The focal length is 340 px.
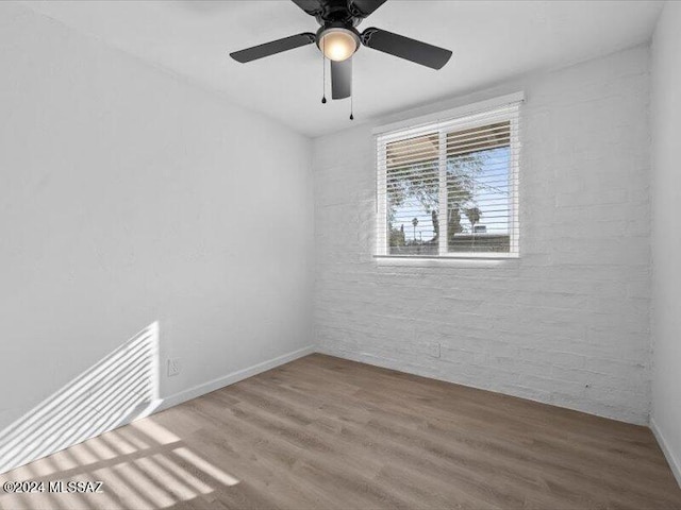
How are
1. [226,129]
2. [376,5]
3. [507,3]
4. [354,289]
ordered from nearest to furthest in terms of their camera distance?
1. [376,5]
2. [507,3]
3. [226,129]
4. [354,289]

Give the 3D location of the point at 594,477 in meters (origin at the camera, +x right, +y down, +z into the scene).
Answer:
(1.24, 1.09, 1.65)

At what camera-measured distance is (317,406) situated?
2.45 m

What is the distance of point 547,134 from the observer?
243 centimetres

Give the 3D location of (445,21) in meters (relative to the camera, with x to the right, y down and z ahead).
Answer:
(0.59, -1.32, 1.92)

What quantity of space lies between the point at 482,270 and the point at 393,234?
892 mm

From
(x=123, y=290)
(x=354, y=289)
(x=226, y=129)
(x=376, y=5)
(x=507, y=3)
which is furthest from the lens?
(x=354, y=289)

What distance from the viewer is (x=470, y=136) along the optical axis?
9.17ft

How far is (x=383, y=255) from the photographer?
3281 mm

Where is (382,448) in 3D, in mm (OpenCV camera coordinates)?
(237, 1097, 1914)

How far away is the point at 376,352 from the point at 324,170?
197 cm

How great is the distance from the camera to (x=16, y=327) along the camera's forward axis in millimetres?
1767

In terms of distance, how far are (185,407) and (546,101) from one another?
341cm

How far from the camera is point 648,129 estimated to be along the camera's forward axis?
2111 mm

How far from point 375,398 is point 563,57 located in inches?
107

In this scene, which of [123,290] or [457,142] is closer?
[123,290]

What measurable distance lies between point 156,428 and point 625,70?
3770 millimetres

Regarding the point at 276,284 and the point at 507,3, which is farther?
the point at 276,284

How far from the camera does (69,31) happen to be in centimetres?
196

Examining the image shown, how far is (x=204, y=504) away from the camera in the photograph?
1.50m

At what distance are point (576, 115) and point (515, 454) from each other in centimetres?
221

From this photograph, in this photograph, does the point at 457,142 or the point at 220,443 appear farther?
the point at 457,142

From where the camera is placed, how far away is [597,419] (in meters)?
2.22
